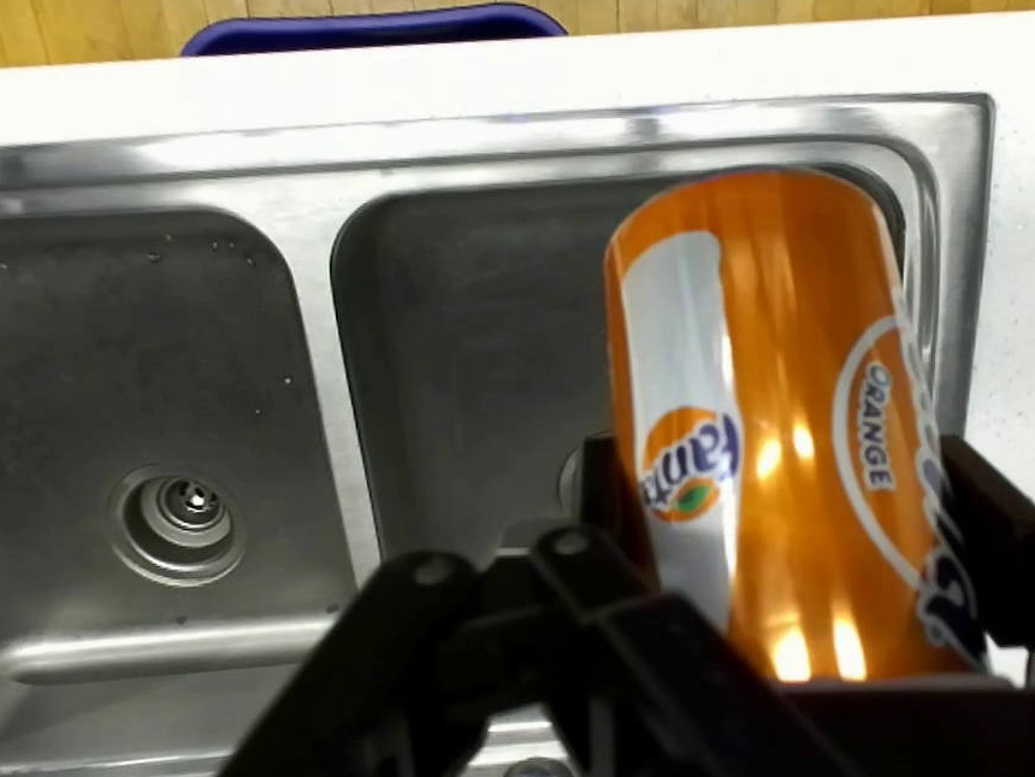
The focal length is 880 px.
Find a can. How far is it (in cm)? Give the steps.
Location: (758, 327)
Edge pixels: (625, 471), (931, 405)
Size in pixels = √((931 - 625)² + (471 - 405)²) = 313 px
Actual size ≈ 5.2 cm
Distance from the camera = focal length · actual size / size in pixels = 880 · 5.2 / 313 = 14.6 cm
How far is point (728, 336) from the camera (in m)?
0.142
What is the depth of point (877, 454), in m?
0.134
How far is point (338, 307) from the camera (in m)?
0.547
